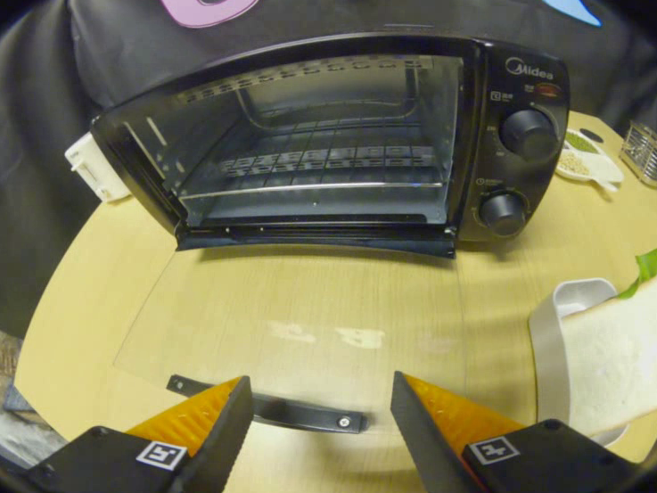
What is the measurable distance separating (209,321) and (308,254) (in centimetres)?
11.6

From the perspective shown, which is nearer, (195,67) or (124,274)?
(195,67)

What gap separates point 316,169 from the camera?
297mm

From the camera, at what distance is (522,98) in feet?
0.364

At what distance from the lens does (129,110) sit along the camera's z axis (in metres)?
0.164

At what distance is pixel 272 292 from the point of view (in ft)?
0.815

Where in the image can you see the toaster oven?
(330,144)

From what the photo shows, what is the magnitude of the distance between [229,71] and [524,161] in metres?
0.186

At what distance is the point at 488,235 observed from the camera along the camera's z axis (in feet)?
0.662

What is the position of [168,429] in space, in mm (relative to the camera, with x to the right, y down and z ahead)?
(-59, 75, 74)

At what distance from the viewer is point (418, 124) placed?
315 millimetres

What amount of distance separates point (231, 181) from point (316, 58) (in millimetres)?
220

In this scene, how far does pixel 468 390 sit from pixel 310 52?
26.5 cm

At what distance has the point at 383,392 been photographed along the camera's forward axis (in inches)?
7.08

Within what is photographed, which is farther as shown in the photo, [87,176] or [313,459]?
[87,176]

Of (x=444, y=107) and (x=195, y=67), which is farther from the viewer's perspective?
(x=444, y=107)

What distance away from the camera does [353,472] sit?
142mm

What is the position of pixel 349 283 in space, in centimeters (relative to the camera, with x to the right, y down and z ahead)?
(1.8, 3.5, 24.0)
